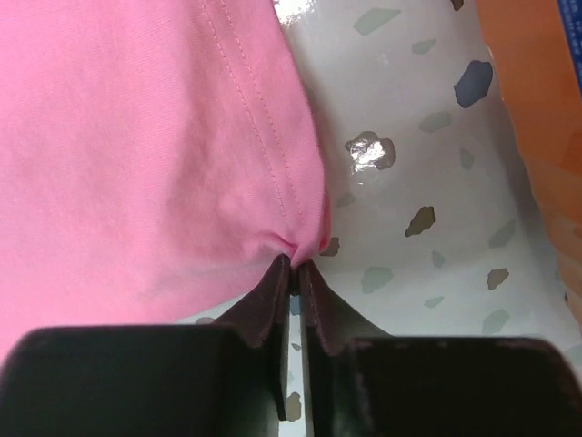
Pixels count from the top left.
- 3D distance between pixel (35, 291) and pixel (490, 134): 19.9 cm
- pixel (165, 254) camera depth: 14.5 cm
- pixel (446, 168) distance to camera: 13.6 cm
